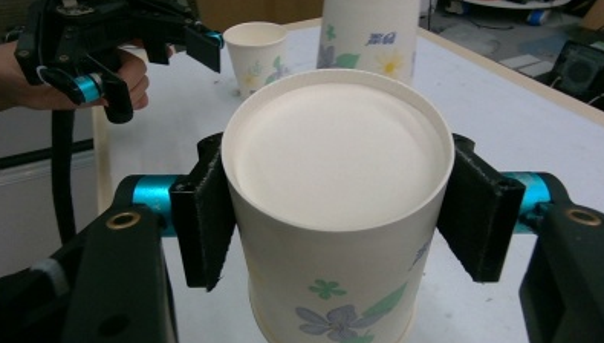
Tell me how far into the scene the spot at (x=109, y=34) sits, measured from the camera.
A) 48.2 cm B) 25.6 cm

B

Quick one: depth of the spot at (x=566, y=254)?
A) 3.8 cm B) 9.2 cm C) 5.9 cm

C

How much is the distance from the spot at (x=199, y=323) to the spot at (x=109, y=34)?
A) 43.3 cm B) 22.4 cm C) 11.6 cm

B

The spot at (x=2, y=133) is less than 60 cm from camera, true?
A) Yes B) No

B

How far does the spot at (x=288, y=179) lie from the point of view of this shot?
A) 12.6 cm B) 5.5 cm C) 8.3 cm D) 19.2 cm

C

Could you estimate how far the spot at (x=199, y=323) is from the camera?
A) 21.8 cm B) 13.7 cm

A

